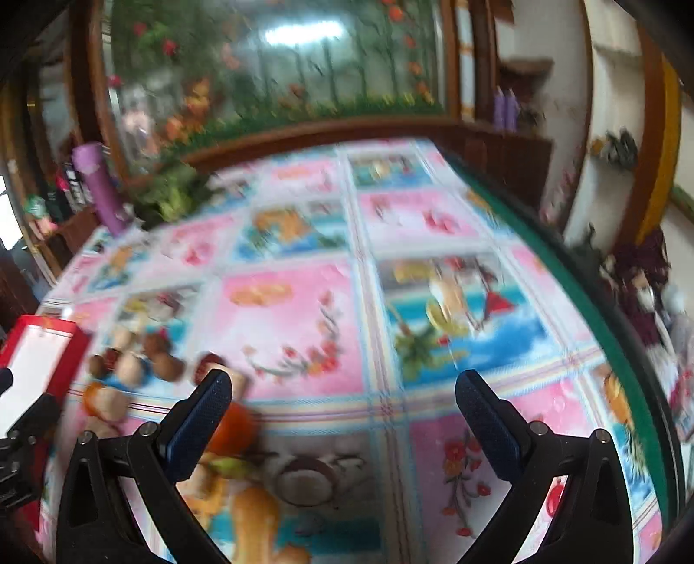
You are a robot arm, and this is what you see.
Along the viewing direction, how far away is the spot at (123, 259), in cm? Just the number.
31.7

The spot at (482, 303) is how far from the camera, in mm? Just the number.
190

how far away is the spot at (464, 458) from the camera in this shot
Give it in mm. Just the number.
112

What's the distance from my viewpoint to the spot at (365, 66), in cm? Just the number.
92.2

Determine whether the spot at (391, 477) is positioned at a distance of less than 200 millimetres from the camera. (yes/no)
Yes.

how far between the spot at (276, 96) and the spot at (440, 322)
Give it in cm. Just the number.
128.9

